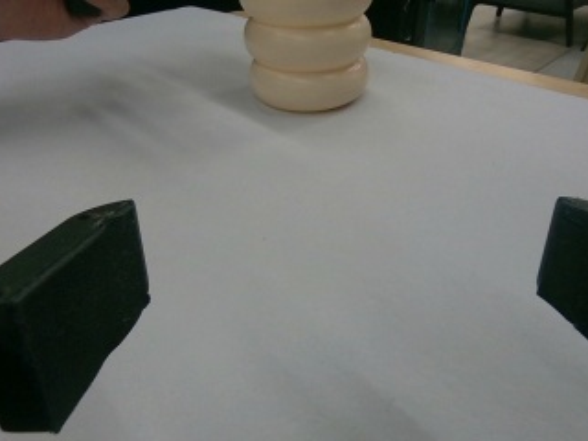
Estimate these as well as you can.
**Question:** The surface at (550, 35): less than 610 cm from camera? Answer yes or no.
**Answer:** yes

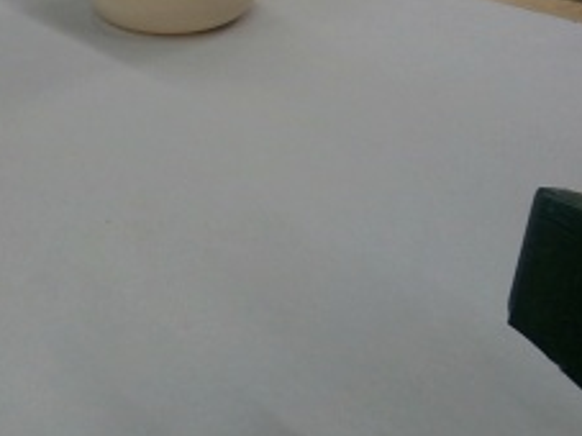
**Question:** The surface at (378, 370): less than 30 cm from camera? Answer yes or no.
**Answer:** yes

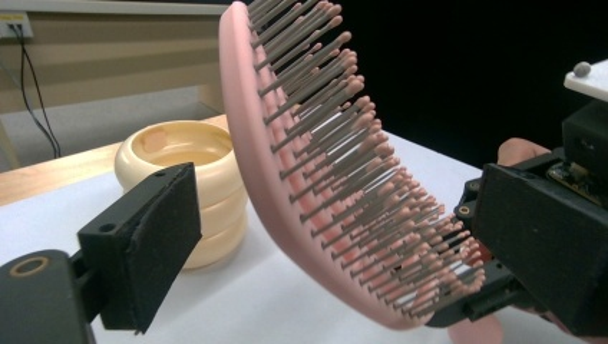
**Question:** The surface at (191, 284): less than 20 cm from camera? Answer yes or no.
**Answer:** no

